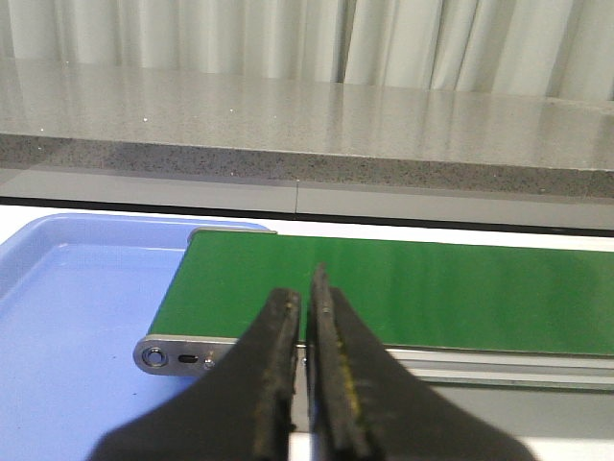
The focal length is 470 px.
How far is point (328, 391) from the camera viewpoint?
3.12 inches

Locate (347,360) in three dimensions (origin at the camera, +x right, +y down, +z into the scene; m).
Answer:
(0.007, 0.026, 0.080)

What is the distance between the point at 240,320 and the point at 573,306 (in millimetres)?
250

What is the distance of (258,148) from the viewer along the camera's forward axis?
0.595 meters

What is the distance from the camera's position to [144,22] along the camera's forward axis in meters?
1.042

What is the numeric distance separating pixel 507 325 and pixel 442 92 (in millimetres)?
880

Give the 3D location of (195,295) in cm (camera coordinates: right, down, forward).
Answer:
(-8.2, 6.2, 34.1)

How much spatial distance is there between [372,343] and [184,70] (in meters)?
1.109

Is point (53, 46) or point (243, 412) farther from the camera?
point (53, 46)

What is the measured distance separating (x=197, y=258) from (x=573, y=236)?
0.510 m

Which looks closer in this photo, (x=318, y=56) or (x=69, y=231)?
(x=69, y=231)

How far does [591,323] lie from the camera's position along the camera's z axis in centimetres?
34.1

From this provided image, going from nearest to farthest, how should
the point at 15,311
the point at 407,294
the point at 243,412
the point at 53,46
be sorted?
1. the point at 243,412
2. the point at 407,294
3. the point at 15,311
4. the point at 53,46

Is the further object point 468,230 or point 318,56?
point 318,56

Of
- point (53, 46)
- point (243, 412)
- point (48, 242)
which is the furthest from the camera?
point (53, 46)

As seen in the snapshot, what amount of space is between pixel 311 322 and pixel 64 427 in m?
0.283

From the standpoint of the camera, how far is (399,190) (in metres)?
0.617

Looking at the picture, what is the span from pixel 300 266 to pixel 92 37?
3.009ft

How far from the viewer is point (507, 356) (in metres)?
0.305

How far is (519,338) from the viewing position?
1.046 feet

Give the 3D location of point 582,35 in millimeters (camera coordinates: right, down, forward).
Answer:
(661, -418, 1140)

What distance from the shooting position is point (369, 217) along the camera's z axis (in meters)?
0.637

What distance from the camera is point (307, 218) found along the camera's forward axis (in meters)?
0.640
